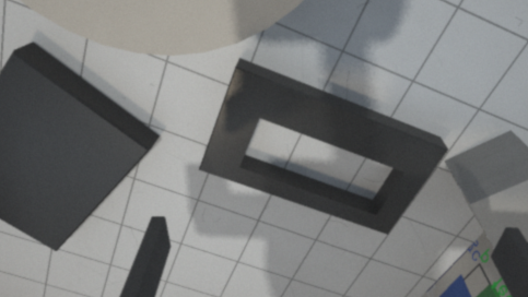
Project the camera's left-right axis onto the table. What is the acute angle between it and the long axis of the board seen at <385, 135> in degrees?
20°
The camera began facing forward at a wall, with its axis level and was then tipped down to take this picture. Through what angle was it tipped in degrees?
58°
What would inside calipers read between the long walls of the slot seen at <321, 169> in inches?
0.8 inches
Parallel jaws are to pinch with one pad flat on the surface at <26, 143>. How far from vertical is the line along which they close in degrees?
0°
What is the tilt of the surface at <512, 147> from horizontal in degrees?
90°
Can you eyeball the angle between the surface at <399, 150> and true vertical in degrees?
90°
